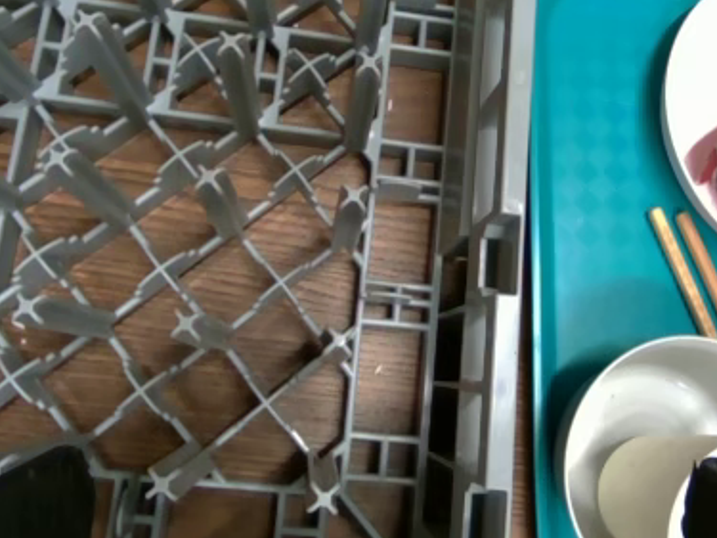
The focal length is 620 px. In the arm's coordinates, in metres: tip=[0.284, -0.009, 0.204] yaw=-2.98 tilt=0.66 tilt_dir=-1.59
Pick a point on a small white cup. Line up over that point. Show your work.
Small white cup: pixel (649, 489)
Going straight down, the gripper lands at: (328, 414)
Gap right in the picture ≈ 0.128 m
Gap up in the picture ≈ -0.027 m
Picture right, in the arm's axes = (cos(yaw), sin(yaw)) = (cos(-2.98), sin(-2.98)) = (-0.987, -0.161)
Picture up, in the arm's axes = (-sin(yaw), cos(yaw)) = (0.161, -0.987)
Move = gap right × picture right + gap up × picture up = 0.128 × (-0.987, -0.161) + (-0.027) × (0.161, -0.987) = (-0.131, 0.006) m
New position = tip + move = (0.284, -0.009) + (-0.131, 0.006) = (0.153, -0.003) m
Length of the move = √((-0.131)² + 0.006²) = 0.131 m
Lined up already (within 0.02 m)? 0.131 ≥ 0.02, so no
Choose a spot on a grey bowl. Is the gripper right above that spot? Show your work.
Grey bowl: pixel (618, 433)
Going straight down, the gripper lands at: (328, 414)
Gap right in the picture ≈ 0.146 m
Gap up in the picture ≈ -0.009 m
Picture right, in the arm's axes = (cos(yaw), sin(yaw)) = (cos(-2.98), sin(-2.98)) = (-0.987, -0.161)
Picture up, in the arm's axes = (-sin(yaw), cos(yaw)) = (0.161, -0.987)
Move = gap right × picture right + gap up × picture up = 0.146 × (-0.987, -0.161) + (-0.009) × (0.161, -0.987) = (-0.146, -0.015) m
New position = tip + move = (0.284, -0.009) + (-0.146, -0.015) = (0.138, -0.024) m
Length of the move = √((-0.146)² + (-0.015)²) = 0.147 m
Lined up (within 0.02 m)? 0.147 ≥ 0.02, so no
